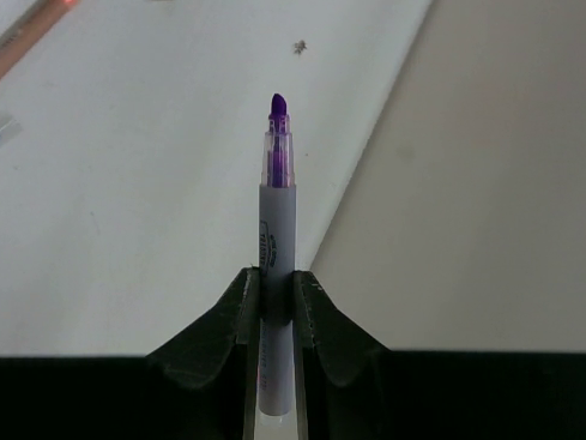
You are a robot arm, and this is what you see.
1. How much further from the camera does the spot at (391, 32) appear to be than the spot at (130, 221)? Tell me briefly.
27.8 cm more distance.
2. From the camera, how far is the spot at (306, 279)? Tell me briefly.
Its depth is about 13.0 cm.
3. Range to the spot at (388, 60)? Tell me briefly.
67.3 cm or so.
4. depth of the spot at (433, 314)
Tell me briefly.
The camera is 63.0 cm from the spot at (433, 314).
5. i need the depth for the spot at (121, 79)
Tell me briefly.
I'd say 31.5 cm.
